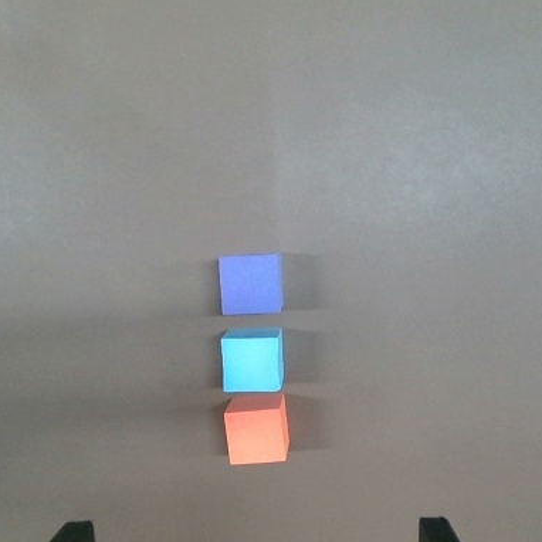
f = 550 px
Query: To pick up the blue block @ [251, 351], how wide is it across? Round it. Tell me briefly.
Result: Something like 6 cm.
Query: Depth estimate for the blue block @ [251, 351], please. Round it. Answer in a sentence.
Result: Its depth is about 59 cm.
